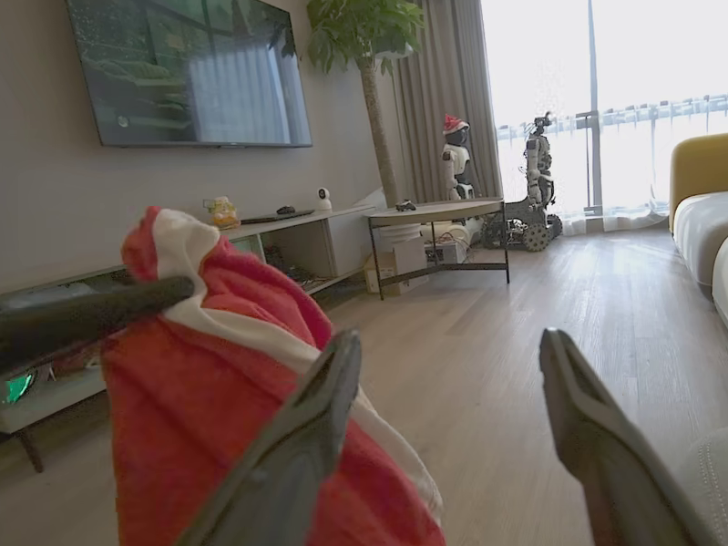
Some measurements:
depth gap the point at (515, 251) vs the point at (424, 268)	67 cm
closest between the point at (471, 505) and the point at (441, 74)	the point at (471, 505)
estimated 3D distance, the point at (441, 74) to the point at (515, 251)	164 cm
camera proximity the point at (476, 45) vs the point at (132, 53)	the point at (132, 53)
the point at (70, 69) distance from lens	181 cm
